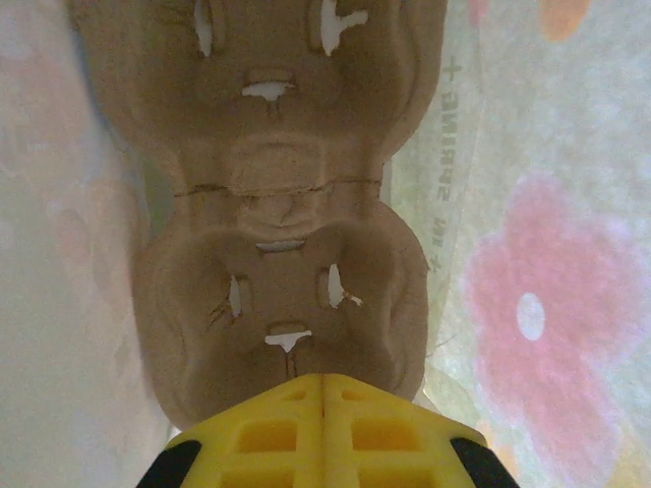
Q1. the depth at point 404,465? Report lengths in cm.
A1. 5.7 cm

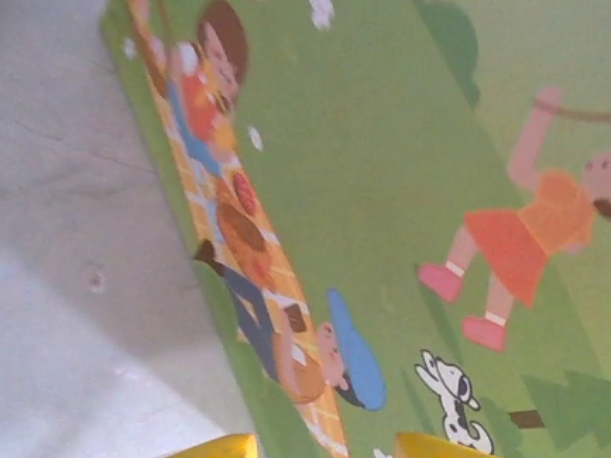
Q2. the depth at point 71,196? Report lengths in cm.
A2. 22.7 cm

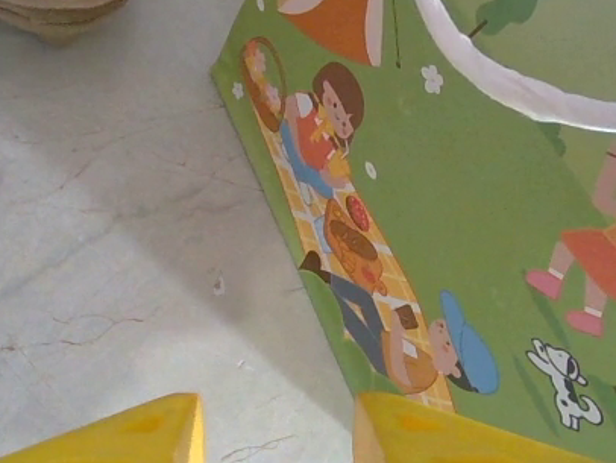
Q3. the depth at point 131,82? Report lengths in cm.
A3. 28.2 cm

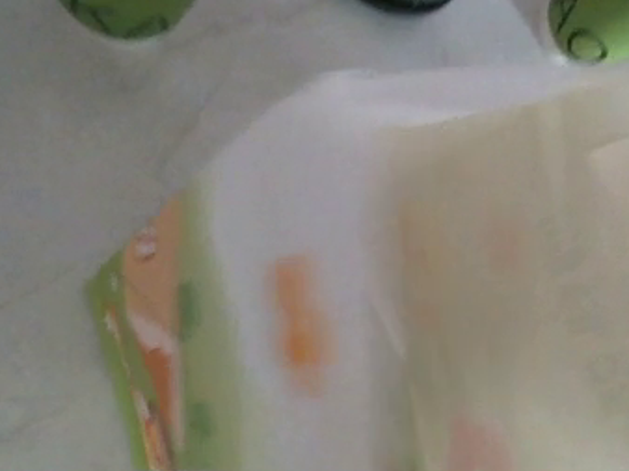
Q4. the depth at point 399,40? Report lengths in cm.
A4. 44.2 cm

